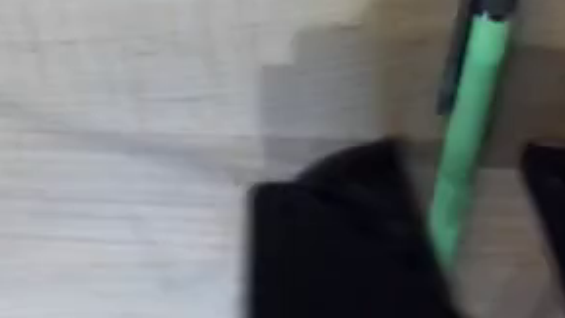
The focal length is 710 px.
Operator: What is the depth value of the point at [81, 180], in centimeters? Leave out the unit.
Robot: 21.8
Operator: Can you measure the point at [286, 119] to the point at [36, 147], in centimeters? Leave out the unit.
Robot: 7.4
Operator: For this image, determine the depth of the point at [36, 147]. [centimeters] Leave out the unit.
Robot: 21.2
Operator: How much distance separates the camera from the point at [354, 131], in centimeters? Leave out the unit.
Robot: 20.6
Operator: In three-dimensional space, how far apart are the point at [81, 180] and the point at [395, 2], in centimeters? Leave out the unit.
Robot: 10.8
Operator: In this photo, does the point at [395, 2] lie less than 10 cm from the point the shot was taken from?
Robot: no
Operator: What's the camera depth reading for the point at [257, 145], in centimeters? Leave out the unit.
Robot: 20.9
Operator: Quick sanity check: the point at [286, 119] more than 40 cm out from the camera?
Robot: no
